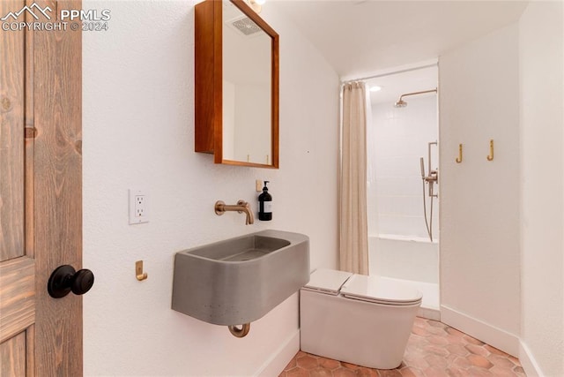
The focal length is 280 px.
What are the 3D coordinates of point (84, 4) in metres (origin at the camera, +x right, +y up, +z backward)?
(-0.56, 0.52, -0.78)

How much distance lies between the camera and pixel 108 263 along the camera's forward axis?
0.86m

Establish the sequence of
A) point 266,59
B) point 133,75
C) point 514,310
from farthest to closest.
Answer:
point 514,310 > point 266,59 > point 133,75

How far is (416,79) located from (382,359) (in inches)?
107

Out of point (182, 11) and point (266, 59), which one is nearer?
point (182, 11)

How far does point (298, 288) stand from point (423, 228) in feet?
9.52

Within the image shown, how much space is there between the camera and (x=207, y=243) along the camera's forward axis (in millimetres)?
1235

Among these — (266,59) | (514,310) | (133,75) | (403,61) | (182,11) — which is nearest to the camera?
(133,75)

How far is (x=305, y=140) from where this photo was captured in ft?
7.00

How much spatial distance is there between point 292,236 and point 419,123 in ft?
9.87

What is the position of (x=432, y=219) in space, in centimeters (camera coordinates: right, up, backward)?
(191, -39, -351)

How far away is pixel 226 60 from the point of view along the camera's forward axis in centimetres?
121

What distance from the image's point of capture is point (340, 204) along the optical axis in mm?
2814

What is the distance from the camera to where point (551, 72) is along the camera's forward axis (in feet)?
4.84

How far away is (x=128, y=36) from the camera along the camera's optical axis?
2.97 feet

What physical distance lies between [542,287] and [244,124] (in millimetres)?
1905

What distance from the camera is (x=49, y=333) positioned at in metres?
0.62

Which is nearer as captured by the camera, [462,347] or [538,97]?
[538,97]

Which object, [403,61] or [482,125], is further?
[403,61]

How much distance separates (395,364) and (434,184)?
246 cm

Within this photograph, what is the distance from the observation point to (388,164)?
3.89m

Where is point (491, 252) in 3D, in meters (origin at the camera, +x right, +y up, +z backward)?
(1.59, -0.49, -2.10)

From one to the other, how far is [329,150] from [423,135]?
5.89 ft
